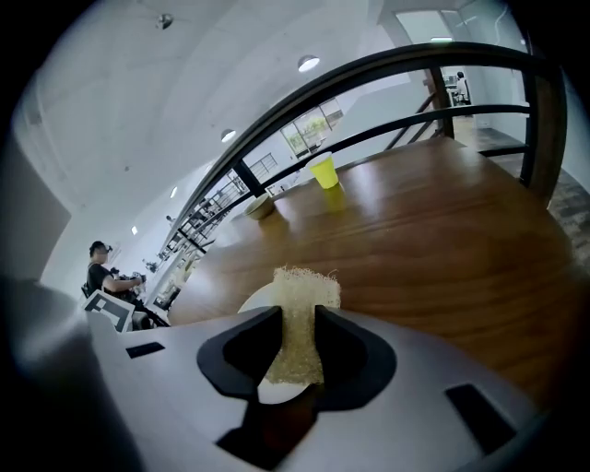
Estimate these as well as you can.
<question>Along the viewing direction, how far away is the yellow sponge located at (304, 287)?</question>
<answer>roughly 11.4 cm</answer>
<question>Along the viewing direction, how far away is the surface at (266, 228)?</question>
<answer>roughly 39.4 cm</answer>
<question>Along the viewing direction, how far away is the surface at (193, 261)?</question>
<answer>roughly 115.7 cm</answer>
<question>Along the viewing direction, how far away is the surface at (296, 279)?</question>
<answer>roughly 11.6 cm</answer>
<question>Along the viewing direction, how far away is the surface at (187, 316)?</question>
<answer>roughly 30.2 cm</answer>
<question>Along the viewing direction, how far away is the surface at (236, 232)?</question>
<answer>roughly 53.0 cm</answer>
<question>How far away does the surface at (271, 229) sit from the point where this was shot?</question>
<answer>roughly 37.5 cm</answer>
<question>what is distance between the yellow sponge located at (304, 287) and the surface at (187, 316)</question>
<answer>roughly 41.1 cm</answer>
